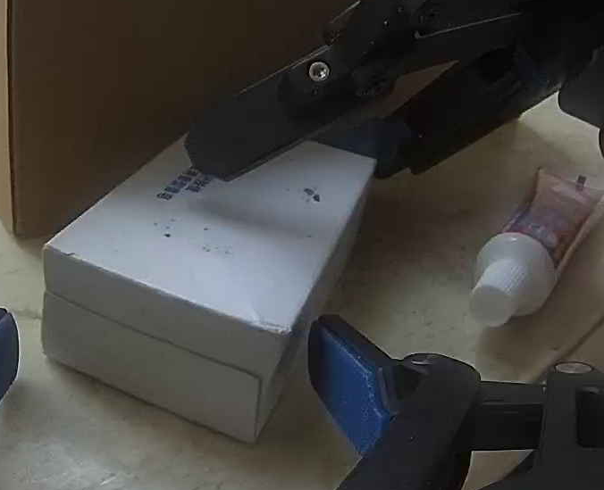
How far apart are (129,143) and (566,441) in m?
0.18

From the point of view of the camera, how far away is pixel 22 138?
19.1 cm

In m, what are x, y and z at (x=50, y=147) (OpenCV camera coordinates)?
(-0.078, -0.030, 0.200)

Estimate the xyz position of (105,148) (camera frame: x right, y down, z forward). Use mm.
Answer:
(-64, -31, 215)

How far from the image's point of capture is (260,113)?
170 millimetres

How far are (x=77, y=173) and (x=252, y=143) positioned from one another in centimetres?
7.3

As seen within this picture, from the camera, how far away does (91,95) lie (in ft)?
0.65

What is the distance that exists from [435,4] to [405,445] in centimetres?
9.5

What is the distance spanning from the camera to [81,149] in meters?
0.21

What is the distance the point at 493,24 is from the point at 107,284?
109 millimetres

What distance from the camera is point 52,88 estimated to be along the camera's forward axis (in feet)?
0.62

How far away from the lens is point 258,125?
17.0cm

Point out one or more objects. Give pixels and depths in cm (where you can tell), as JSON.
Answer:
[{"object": "open cardboard carton", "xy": [126, 10], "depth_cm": 18.9}, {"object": "small tube", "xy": [540, 242]}, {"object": "white box", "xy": [213, 260]}]

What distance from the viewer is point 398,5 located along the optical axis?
13.7cm

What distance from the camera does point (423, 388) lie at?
3.90 inches
